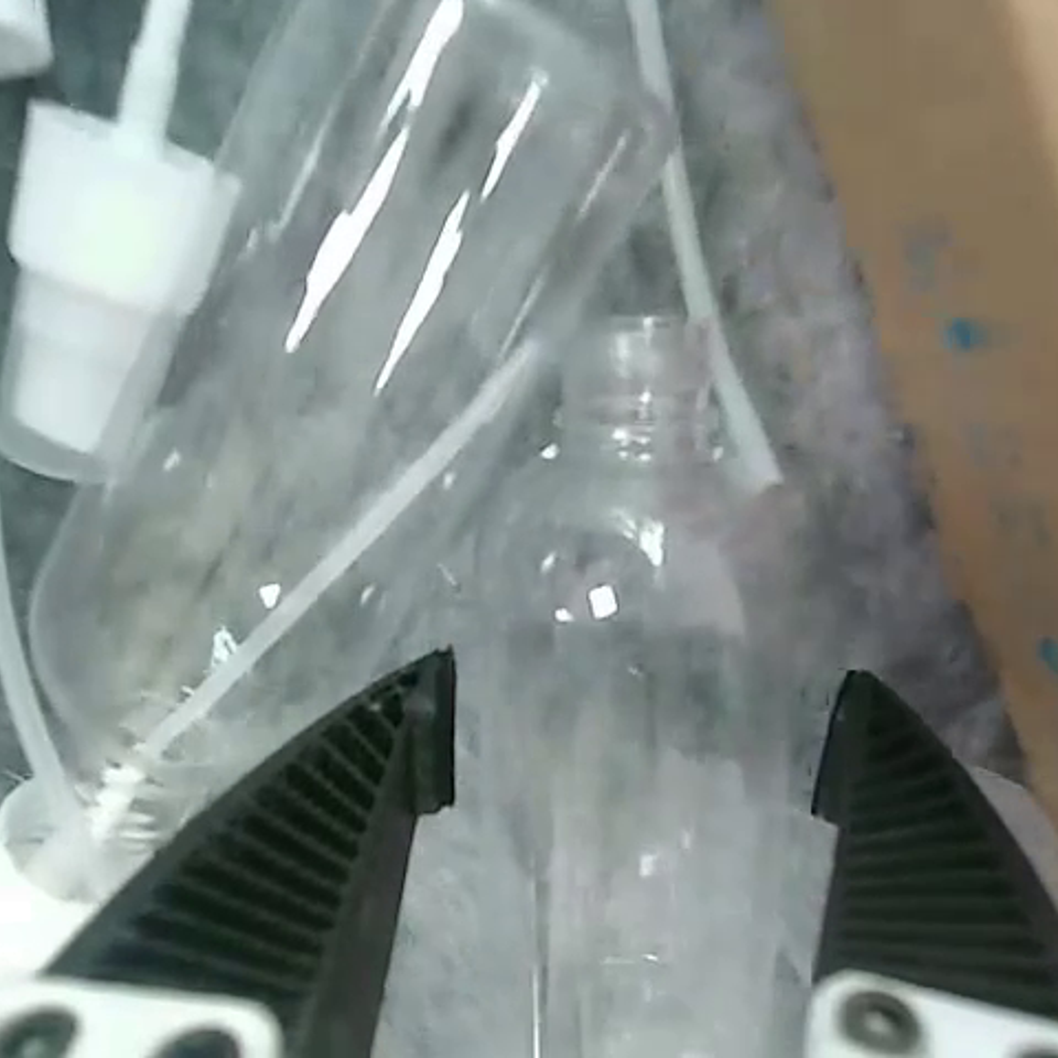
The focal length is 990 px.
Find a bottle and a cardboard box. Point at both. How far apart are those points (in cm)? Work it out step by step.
Bottle: pixel (633, 728), depth ≈ 15.5 cm
Cardboard box: pixel (1030, 153), depth ≈ 8.9 cm
Difference across the image ≈ 7.1 cm
Depth difference = 15.5 - 8.9 = 6.6 cm
Total distance = √(difference across the image² + depth difference²) = √(7.1² + 6.6²) = 9.7 cm
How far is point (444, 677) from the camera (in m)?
0.129
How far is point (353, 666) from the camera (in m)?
0.149
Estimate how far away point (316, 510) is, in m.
0.142
